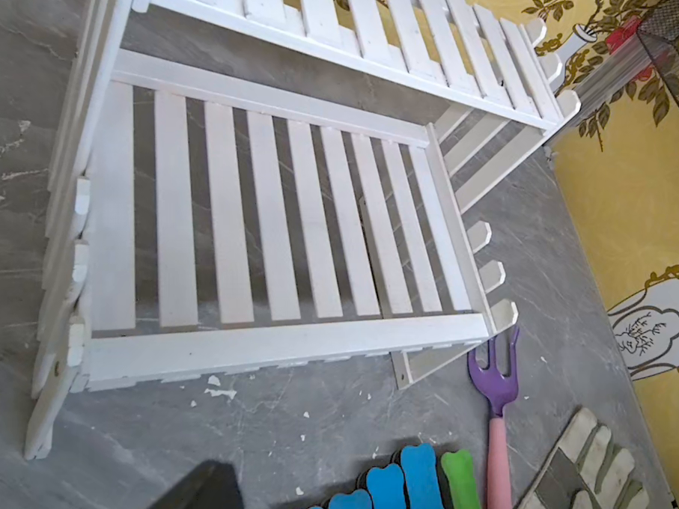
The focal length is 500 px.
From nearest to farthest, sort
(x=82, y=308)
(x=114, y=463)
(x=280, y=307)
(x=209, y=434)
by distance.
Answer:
(x=82, y=308) → (x=280, y=307) → (x=114, y=463) → (x=209, y=434)

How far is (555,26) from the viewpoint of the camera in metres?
0.748

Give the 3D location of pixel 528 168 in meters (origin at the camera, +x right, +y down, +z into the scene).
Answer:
(0.339, -0.145, 0.835)

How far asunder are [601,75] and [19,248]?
2.847 ft

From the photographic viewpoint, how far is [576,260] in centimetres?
78.0

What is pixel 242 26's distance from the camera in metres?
0.243

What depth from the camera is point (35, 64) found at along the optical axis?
507 mm

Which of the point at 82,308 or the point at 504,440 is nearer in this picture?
the point at 82,308

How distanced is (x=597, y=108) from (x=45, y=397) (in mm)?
906

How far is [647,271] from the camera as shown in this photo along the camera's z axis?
2.479 feet

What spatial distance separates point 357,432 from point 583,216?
2.073 ft

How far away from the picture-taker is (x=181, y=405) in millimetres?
437

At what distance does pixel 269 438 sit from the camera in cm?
45.3

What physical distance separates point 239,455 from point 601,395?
0.495 m

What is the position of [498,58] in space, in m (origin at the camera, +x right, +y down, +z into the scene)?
(0.118, -0.138, 0.347)

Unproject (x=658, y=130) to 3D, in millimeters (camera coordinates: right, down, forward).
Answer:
(548, -199, 749)

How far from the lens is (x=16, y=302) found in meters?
0.422

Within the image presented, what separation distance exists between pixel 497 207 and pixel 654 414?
1.341ft

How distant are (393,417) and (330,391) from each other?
0.069m

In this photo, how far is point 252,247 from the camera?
1.458 feet

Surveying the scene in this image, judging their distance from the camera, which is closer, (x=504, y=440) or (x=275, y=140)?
(x=275, y=140)

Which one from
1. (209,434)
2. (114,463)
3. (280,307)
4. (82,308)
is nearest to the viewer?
(82,308)

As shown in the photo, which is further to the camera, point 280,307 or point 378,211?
point 378,211
